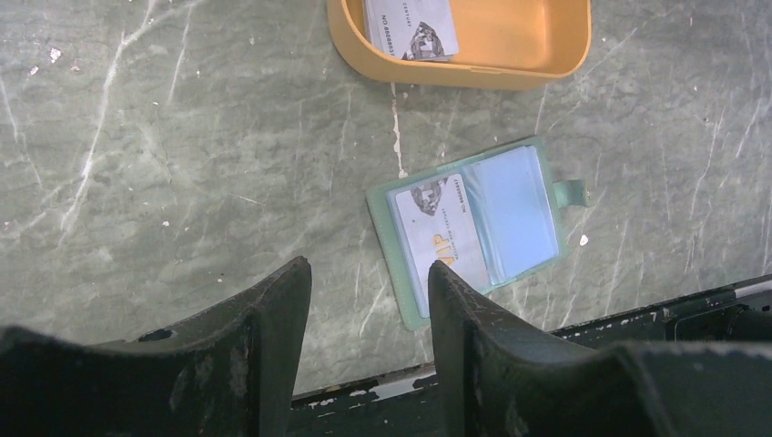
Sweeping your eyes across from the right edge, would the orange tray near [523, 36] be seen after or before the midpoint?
before
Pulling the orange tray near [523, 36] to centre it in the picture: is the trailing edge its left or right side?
right
